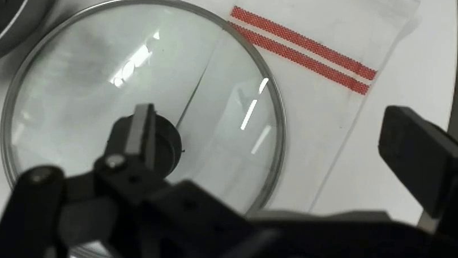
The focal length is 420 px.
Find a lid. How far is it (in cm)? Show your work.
Pixel: (140, 50)
Edge pixels: (12, 82), (283, 115)
Size in the image = √((283 − 12)² + (115 − 82)²) = 273 px
Actual size ≈ 24.2 cm
Depth = focal length × actual size ÷ size in the image = 420 × 24.2 ÷ 273 = 37.2 cm
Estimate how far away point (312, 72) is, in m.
0.370
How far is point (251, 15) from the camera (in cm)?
36.0
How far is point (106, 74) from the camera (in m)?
0.367
